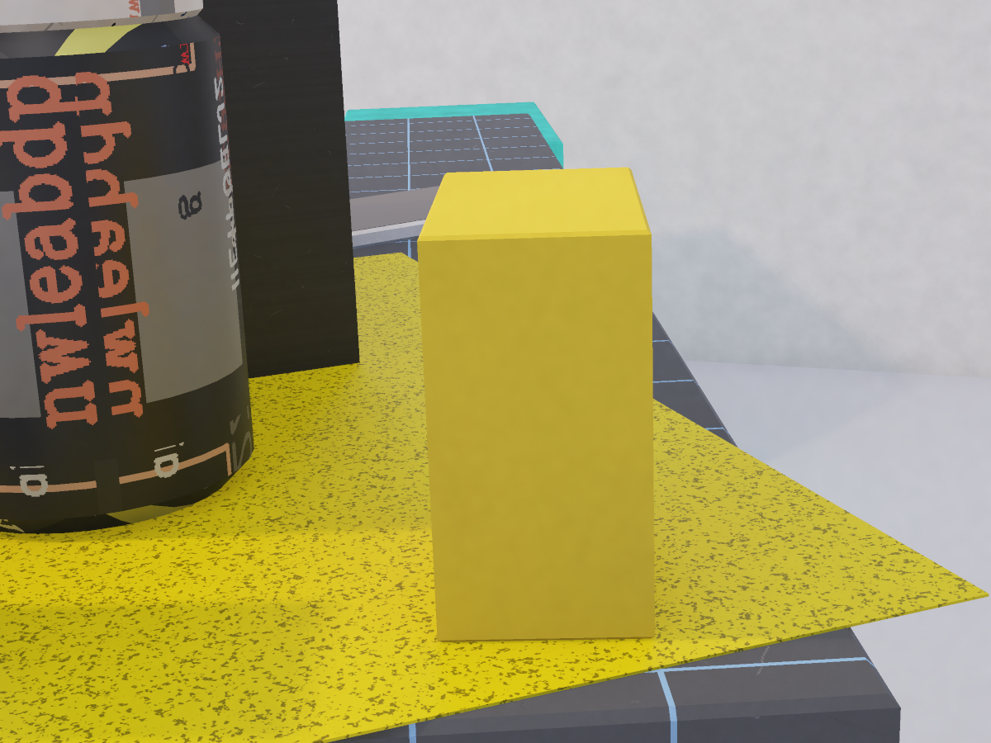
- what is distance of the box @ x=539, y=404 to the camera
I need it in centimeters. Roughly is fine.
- Roughly 30 cm
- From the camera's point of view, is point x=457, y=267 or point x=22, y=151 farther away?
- Point x=22, y=151
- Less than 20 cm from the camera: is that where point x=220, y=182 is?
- No
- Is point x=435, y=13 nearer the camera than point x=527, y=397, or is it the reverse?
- Point x=527, y=397
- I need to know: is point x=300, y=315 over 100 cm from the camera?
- No
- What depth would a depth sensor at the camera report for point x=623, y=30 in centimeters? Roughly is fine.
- Roughly 363 cm
